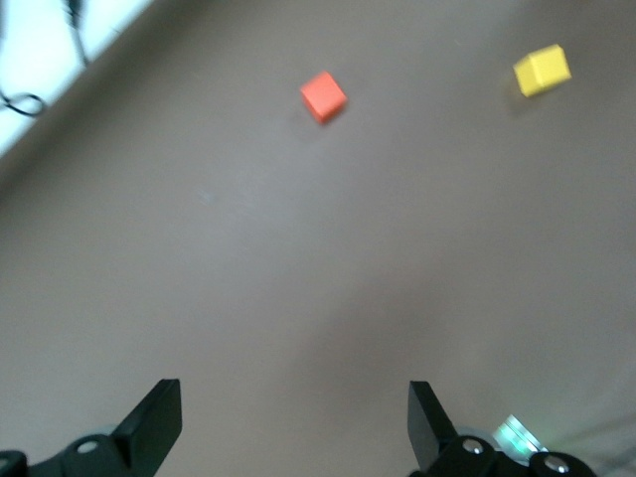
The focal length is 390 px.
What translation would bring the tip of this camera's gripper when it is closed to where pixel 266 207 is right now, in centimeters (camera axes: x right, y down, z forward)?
(-7.9, -12.1, 46.9)

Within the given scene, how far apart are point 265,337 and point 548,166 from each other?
0.552 m

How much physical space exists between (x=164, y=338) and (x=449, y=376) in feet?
1.592

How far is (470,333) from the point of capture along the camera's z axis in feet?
2.133

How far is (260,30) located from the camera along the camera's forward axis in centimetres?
61.9

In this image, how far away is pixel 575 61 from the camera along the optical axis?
63.0cm

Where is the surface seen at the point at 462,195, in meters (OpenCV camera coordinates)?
(0.235, -0.079, 0.639)

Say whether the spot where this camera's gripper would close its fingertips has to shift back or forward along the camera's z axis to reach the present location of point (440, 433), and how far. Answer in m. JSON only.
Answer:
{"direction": "back", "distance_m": 0.050}

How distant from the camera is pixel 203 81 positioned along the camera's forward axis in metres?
0.621

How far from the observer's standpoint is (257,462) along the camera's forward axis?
65.4cm

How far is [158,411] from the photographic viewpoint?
0.129 meters

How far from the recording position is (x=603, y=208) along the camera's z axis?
0.644m

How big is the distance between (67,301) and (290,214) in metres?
0.399

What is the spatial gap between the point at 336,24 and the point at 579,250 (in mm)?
555

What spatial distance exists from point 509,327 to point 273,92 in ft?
1.822

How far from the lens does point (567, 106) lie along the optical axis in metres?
0.634

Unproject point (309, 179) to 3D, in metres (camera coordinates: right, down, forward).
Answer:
(-0.019, -0.104, 0.633)

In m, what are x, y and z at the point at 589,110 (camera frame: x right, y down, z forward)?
(0.447, -0.220, 0.635)

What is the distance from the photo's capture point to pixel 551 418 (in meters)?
0.660

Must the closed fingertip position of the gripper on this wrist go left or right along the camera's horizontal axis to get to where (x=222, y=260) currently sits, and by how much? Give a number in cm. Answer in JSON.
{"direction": "left", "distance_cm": 15.3}

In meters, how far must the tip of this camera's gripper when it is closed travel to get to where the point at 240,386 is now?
0.530

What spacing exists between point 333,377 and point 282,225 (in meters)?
0.270
